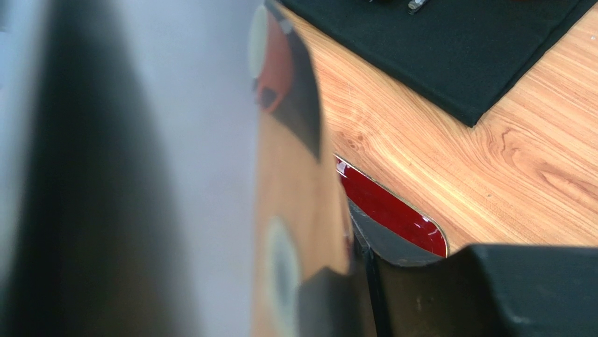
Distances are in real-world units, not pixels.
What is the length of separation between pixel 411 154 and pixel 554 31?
0.604 ft

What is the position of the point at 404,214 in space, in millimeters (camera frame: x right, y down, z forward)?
(95, 41, 261)

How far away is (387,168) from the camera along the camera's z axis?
0.284 meters

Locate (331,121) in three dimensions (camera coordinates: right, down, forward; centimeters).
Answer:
(3.7, -4.7, 30.9)

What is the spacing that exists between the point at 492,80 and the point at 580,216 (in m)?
0.135

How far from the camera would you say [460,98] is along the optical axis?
279 millimetres

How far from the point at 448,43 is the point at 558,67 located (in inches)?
4.00

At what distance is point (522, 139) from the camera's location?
0.886 ft

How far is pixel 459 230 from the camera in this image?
0.842ft

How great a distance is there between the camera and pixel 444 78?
0.289 m

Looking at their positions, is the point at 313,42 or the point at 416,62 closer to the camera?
the point at 416,62

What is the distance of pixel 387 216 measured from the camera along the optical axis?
266mm

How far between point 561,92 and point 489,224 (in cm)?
14.6

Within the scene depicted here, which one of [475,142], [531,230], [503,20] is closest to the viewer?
[531,230]

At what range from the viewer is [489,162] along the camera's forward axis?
26.9 centimetres

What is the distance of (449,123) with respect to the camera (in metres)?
0.287

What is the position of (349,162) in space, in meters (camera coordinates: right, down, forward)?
(0.052, -0.005, 0.292)

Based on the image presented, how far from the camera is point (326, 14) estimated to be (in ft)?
1.110

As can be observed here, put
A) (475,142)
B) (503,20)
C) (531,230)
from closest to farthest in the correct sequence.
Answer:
(531,230) → (475,142) → (503,20)

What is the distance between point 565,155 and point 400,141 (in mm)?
139

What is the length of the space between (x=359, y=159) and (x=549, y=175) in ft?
0.532

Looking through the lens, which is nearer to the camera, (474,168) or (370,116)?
(474,168)
